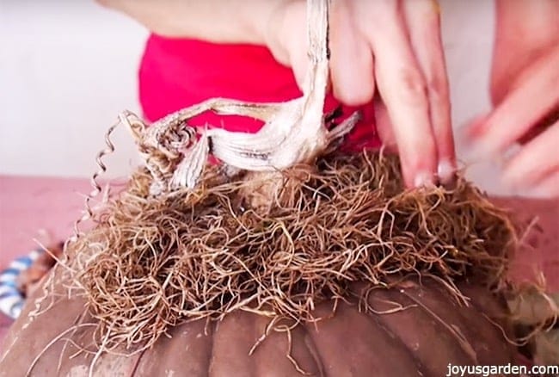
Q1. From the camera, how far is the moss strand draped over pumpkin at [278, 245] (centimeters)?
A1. 58.0 cm from the camera.

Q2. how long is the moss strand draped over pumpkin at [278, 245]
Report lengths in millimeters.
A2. 190 mm, roughly.

